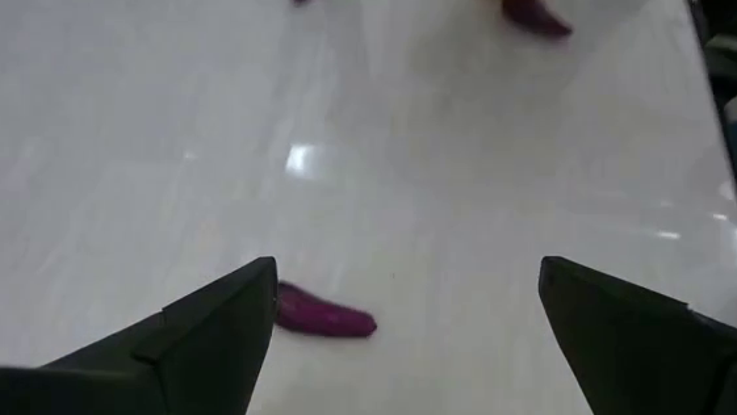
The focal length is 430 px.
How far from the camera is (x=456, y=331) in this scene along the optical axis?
0.758 feet

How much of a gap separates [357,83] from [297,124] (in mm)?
55

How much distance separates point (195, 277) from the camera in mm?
229

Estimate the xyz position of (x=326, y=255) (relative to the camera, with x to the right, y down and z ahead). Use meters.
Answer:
(-0.024, 0.027, 0.242)

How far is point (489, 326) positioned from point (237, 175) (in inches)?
6.73

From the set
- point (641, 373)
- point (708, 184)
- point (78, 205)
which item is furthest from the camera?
point (708, 184)

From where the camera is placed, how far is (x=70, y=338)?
0.209 m

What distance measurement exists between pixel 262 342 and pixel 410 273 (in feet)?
0.510

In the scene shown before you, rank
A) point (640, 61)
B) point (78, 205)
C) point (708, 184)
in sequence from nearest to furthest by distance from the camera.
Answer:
point (78, 205)
point (708, 184)
point (640, 61)

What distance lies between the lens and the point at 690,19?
37.1 cm

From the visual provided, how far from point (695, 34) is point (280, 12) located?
352 mm

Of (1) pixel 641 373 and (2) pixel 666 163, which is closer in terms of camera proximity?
(1) pixel 641 373

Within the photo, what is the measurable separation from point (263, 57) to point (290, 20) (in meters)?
0.042

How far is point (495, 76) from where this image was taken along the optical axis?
316mm

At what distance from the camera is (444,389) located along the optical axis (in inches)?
8.57

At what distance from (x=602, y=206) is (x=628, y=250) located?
31mm

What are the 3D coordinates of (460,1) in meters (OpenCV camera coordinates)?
(0.075, -0.169, 0.348)

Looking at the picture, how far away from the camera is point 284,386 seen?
0.690 feet

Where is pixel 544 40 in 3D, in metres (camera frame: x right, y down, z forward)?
(0.141, -0.134, 0.339)

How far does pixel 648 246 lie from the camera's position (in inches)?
10.50

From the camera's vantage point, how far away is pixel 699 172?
29.7 cm

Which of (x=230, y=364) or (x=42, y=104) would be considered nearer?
(x=230, y=364)

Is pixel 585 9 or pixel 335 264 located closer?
pixel 335 264
